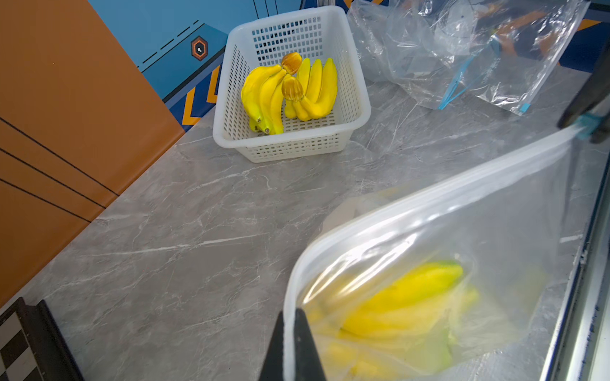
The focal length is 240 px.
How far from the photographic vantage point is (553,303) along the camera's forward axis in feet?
1.09

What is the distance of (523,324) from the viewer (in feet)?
1.05

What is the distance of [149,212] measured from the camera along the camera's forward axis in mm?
471

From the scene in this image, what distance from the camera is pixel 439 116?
493mm

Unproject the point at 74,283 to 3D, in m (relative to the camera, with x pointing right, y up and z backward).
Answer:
(-0.421, -0.158, -0.421)

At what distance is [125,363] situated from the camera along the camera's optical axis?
353 mm

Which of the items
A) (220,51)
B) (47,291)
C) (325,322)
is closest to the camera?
(325,322)

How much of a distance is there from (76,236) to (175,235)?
238mm

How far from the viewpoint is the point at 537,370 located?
0.30m

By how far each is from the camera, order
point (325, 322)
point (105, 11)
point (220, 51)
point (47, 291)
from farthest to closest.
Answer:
point (220, 51)
point (47, 291)
point (105, 11)
point (325, 322)

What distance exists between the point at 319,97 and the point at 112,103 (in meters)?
0.40

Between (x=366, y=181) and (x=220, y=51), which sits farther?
(x=220, y=51)

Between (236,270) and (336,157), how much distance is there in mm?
267

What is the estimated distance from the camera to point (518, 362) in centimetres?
30.9

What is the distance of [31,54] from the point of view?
328mm

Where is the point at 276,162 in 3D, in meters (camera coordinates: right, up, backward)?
(-0.060, 0.053, -0.489)

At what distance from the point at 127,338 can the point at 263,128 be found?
1.273 ft

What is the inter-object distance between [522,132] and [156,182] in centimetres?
71.8

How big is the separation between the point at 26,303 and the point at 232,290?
1.282ft

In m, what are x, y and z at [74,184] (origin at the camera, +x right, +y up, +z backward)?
(-0.448, 0.012, -0.446)

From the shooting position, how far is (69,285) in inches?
16.53

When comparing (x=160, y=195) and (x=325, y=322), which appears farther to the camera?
(x=160, y=195)

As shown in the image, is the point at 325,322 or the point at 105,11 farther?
the point at 105,11
